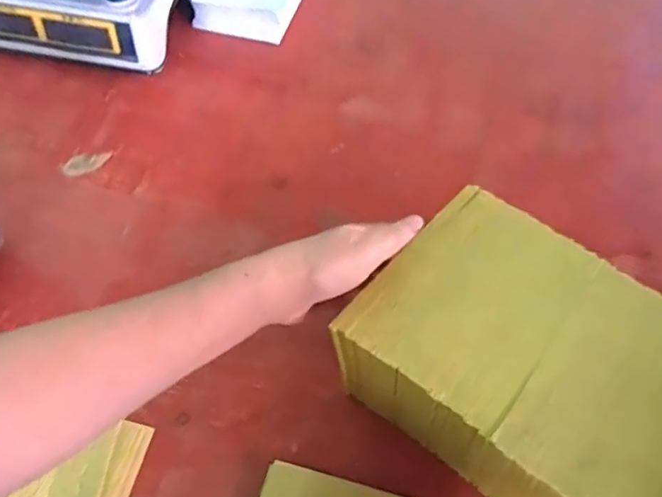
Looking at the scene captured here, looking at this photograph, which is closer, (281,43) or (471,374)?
(471,374)

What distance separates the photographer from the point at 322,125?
2.065 ft

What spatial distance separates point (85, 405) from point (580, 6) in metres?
0.710

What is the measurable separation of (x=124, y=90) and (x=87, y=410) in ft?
1.488

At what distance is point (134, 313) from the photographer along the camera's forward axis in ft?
1.076

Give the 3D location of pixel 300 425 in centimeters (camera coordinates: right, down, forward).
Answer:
(-2.4, 14.8, 46.3)

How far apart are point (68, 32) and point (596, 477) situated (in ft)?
2.142

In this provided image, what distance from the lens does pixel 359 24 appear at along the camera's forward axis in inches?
27.37

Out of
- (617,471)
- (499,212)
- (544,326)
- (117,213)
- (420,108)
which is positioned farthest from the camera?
(420,108)

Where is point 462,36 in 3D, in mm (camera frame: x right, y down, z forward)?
(162, -256, 686)

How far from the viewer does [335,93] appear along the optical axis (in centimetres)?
65.0

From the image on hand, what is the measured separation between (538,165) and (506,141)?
4.5 centimetres

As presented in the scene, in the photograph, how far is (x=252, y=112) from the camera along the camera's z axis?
0.639 m

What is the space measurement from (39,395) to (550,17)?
0.682 m

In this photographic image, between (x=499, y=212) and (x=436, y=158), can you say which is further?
(x=436, y=158)

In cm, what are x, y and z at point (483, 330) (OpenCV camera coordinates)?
(10.4, 5.6, 37.2)

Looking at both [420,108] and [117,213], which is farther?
[420,108]

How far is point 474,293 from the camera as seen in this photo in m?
0.387

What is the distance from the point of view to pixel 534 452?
326mm

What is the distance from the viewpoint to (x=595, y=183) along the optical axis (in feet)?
1.872

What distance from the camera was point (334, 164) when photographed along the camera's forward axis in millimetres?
607

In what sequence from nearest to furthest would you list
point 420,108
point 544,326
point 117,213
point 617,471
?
point 617,471, point 544,326, point 117,213, point 420,108

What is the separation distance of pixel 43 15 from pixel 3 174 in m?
0.177
